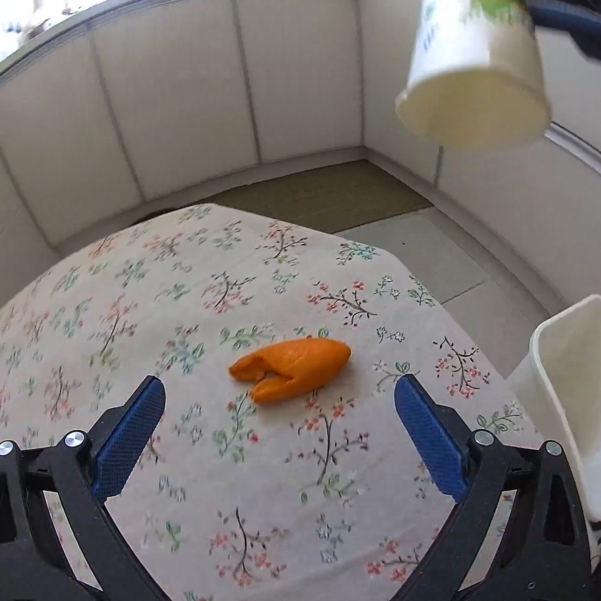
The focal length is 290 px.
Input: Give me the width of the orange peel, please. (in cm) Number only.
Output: 3.9
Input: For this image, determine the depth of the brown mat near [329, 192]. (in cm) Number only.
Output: 85.2
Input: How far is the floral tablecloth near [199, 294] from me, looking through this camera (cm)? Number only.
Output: 25.9
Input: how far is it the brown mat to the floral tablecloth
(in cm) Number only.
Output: 71.7
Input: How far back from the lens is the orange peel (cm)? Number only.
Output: 18.3
